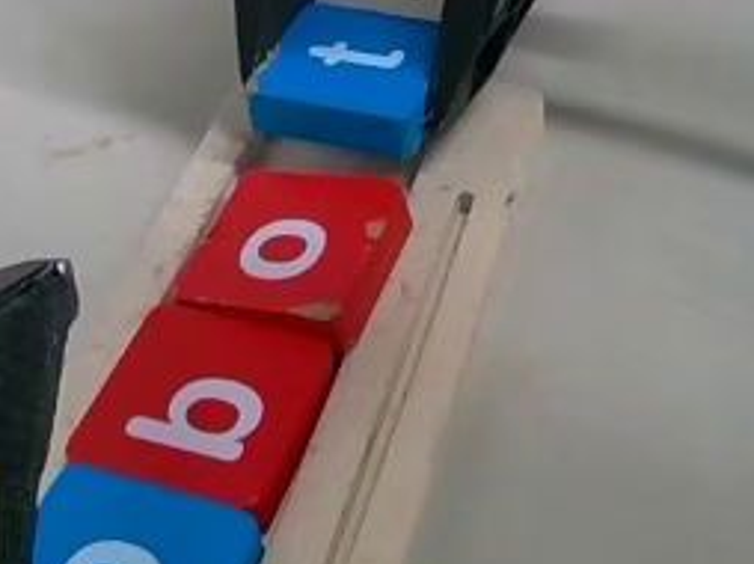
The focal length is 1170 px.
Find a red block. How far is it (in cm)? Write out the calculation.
Position in the image: (301, 253)
Opposite edges: (217, 218), (386, 273)
Size in the image = √((386 − 217)² + (273 − 218)²) = 178 px
Actual size ≈ 3.1 cm
Distance from the camera = focal length × actual size ÷ size in the image = 1170 × 3.1 ÷ 178 = 20.4 cm
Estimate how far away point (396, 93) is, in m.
0.209
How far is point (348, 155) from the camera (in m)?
0.220
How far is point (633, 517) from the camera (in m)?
0.164
